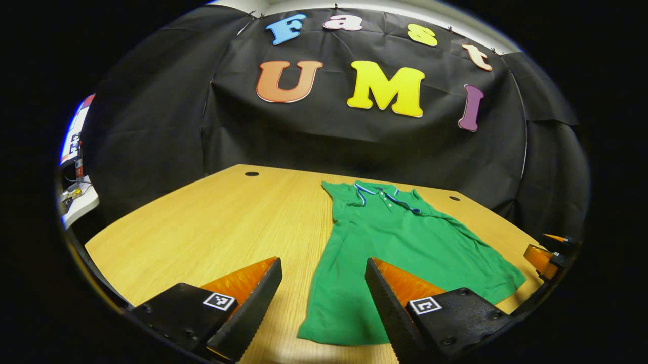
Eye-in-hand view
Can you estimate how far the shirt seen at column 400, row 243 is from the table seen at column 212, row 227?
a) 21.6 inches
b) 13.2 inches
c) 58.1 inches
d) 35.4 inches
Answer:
b)
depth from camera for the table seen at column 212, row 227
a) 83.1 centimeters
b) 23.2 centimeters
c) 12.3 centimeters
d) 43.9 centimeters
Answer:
b)
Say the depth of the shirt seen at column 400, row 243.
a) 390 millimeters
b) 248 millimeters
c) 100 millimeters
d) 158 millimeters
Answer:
b)
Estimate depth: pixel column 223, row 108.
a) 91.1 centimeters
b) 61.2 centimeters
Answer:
b)
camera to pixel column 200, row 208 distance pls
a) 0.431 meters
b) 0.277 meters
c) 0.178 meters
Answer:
b)
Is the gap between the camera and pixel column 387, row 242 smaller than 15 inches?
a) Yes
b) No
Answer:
a)
